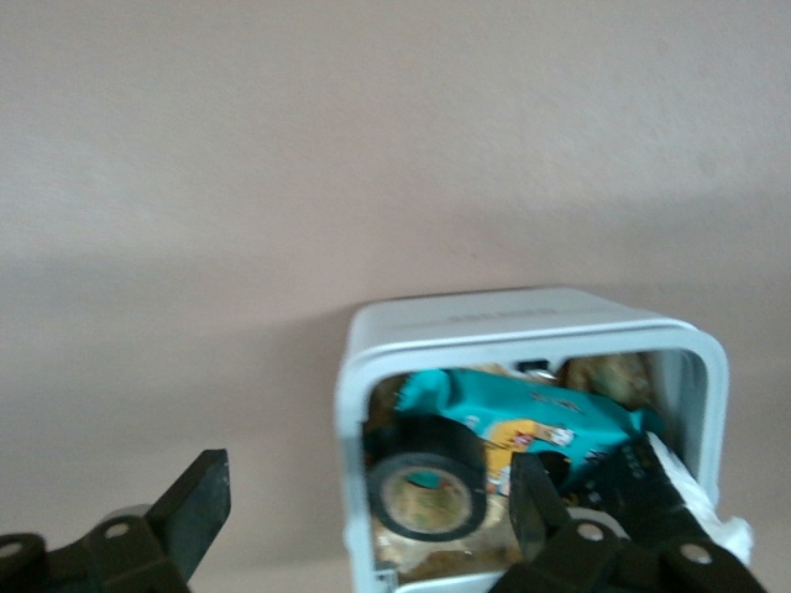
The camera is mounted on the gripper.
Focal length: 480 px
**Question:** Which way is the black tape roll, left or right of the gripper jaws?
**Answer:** right

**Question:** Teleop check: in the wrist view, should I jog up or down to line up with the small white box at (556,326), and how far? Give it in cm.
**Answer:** up: 5.1 centimeters

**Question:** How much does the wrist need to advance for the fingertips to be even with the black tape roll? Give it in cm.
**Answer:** 1.5 centimeters

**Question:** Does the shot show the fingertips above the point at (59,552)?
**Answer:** yes

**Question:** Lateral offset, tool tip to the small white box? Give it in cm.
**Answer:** right: 6.9 centimeters

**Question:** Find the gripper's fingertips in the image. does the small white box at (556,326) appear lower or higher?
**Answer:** higher

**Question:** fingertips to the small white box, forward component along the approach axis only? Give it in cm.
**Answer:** 2.0 centimeters

